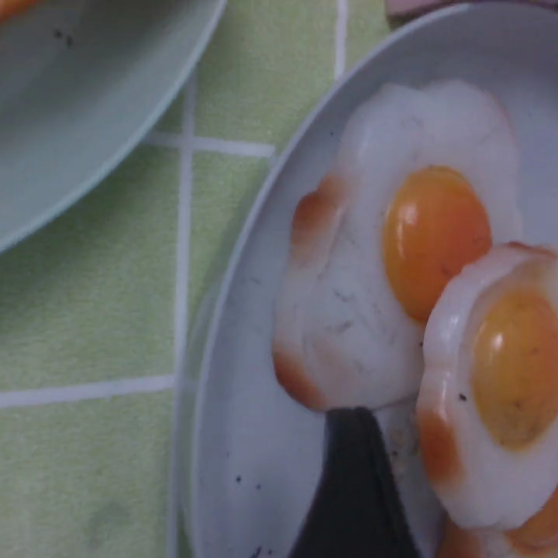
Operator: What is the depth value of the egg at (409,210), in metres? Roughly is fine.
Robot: 0.17 metres
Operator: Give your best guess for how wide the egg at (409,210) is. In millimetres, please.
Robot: 42 millimetres
